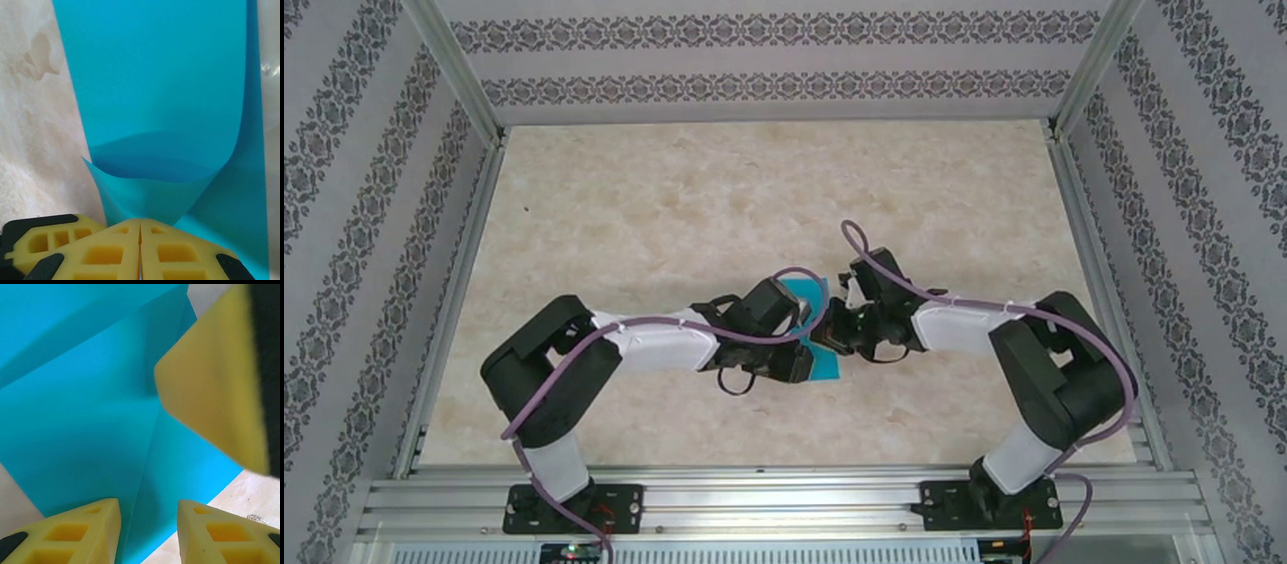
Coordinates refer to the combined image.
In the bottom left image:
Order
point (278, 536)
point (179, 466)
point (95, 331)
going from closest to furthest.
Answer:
point (278, 536) → point (95, 331) → point (179, 466)

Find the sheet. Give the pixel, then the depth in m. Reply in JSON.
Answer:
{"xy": [79, 418], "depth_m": 0.084}

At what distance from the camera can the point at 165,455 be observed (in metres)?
0.10

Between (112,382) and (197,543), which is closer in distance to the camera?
(197,543)

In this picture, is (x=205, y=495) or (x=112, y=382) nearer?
(x=112, y=382)

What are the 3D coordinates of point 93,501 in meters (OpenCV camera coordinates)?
(-0.018, 0.031, 0.090)

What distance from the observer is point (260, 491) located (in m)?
0.13

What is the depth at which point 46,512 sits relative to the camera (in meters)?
0.08

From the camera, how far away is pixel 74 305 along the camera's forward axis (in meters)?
0.08

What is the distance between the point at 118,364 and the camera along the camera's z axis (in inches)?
3.48

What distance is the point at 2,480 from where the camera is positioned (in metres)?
0.08

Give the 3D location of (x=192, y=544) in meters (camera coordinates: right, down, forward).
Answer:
(0.015, 0.035, 0.066)

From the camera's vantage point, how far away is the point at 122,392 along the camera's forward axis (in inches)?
3.55

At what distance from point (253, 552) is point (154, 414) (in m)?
0.06

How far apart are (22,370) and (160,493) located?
0.07 m

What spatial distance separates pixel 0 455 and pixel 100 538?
0.04 meters

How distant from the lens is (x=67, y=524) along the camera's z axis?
2.78 inches

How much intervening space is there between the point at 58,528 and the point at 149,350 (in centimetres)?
7.2
